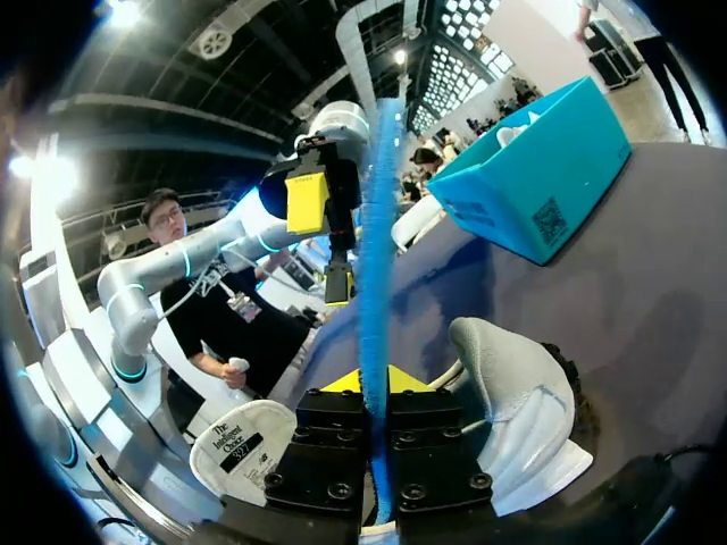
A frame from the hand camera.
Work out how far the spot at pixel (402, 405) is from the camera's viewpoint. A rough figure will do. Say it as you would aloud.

eight centimetres

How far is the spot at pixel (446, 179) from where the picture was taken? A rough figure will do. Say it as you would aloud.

thirty-four centimetres

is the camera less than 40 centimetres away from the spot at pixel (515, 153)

yes

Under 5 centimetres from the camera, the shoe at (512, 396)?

no

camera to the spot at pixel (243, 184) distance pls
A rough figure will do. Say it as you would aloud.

five hundred sixty-five centimetres

